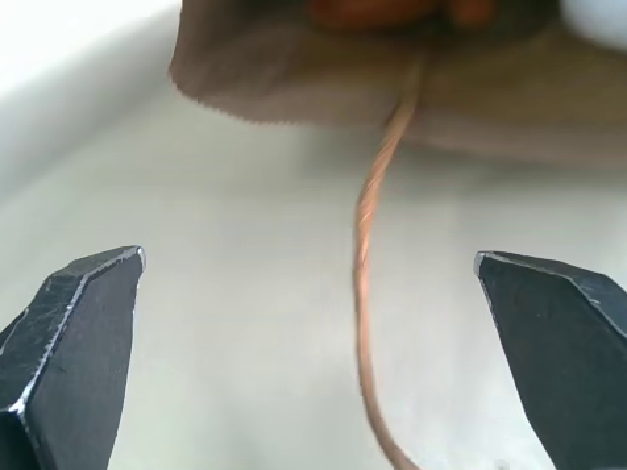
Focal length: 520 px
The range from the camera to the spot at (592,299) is 7.5 cm.
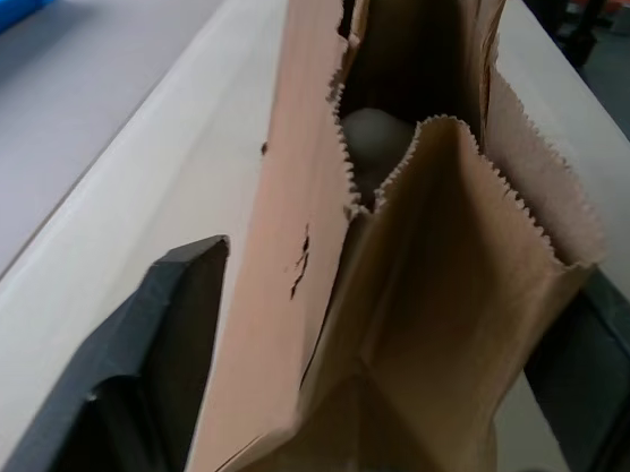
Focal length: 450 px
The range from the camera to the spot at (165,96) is 33.9 cm.
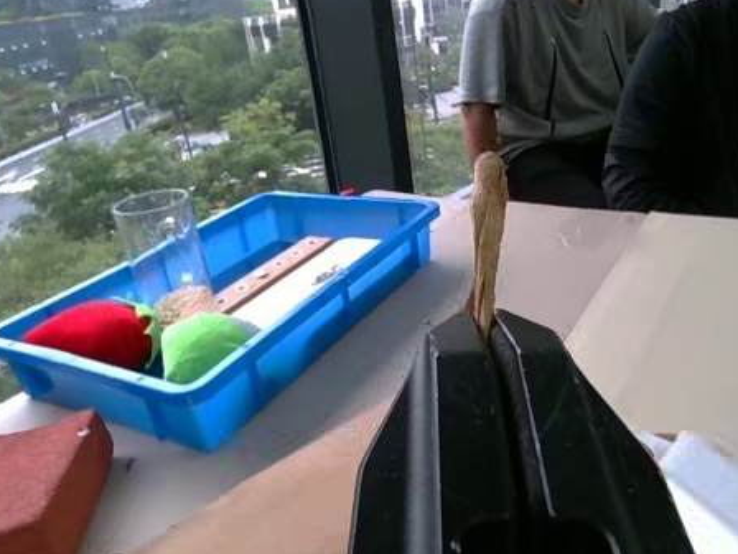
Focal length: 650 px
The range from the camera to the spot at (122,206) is 57.1 cm.
